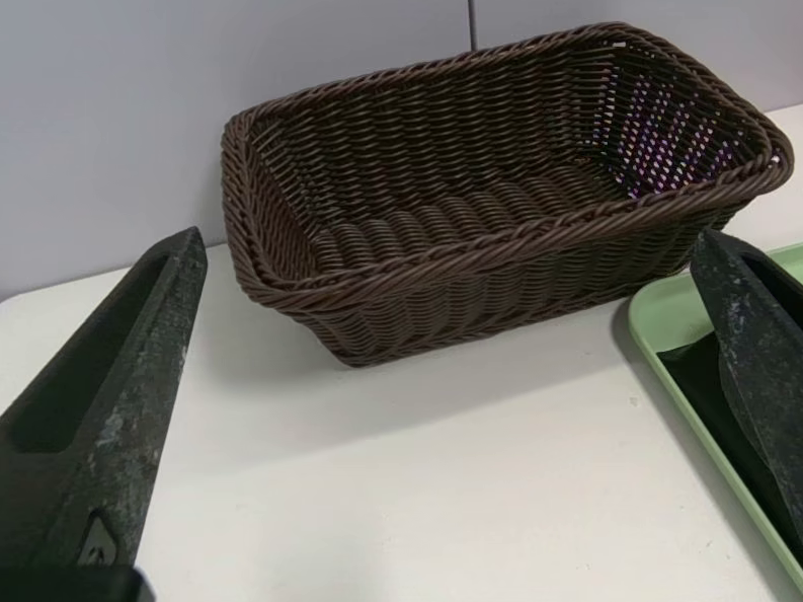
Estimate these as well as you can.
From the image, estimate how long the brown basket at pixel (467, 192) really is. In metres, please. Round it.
0.30

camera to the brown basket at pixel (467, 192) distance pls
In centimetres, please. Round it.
49

